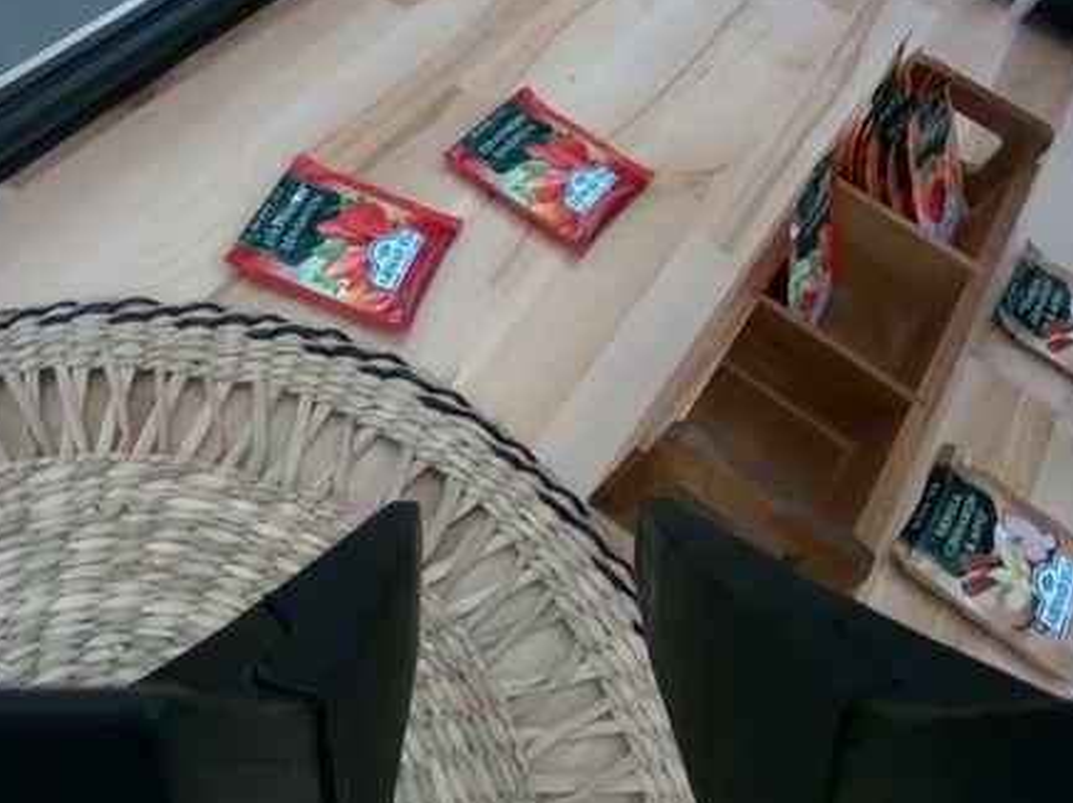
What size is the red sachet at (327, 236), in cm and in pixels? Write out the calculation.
True size ≈ 7.2 cm
Endpoints: (261, 210), (429, 278)
Size in the image = √((429 − 261)² + (278 − 210)²) = 181 px
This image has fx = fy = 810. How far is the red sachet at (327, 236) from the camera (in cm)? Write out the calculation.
Distance = focal length × true size ÷ size in the image = 810 × 7.2 ÷ 181 = 32.2 cm
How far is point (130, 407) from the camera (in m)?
0.27
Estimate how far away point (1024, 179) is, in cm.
33.6
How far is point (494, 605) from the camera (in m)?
0.26
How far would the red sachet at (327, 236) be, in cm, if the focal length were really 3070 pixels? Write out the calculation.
Distance = focal length × true size ÷ size in the image = 3070 × 7.2 ÷ 181 = 122.1 cm
